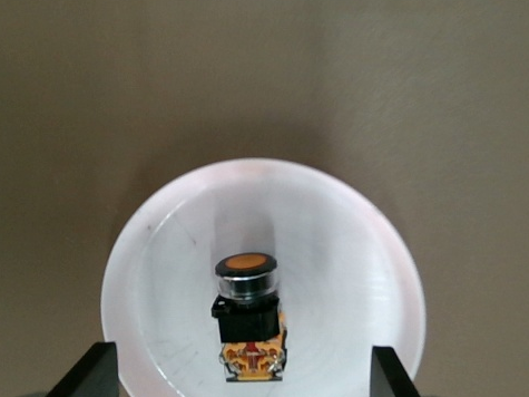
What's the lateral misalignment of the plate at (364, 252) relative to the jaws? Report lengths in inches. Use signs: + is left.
-2.4
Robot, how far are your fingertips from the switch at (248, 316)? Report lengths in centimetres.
6.8
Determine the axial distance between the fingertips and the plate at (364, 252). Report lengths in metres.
0.084
